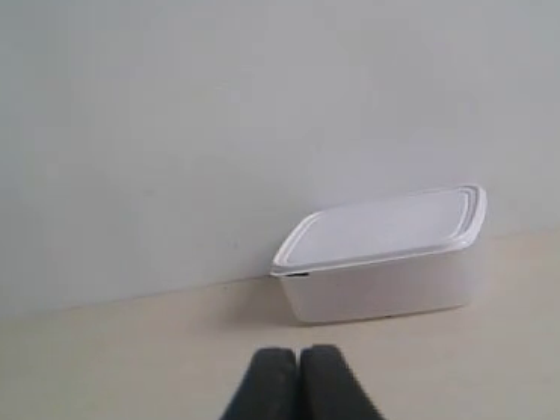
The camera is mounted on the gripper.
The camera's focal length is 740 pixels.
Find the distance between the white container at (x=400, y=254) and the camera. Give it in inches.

24.0 in

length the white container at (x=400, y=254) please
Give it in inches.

7.2 in

